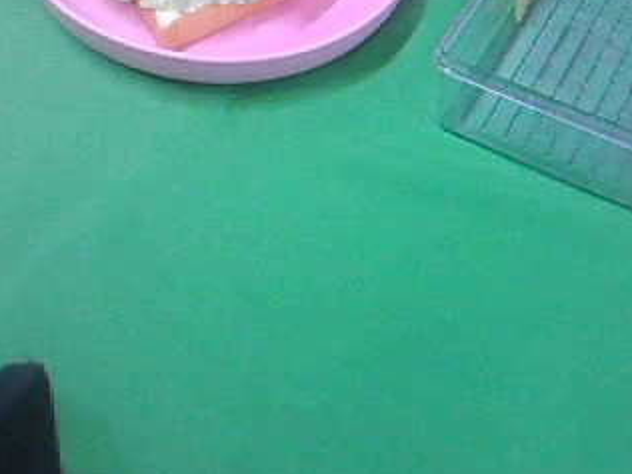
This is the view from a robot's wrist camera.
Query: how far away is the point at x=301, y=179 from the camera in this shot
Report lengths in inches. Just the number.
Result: 17.6
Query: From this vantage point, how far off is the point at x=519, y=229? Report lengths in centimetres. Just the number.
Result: 43.6
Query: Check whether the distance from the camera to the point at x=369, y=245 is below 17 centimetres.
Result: nope
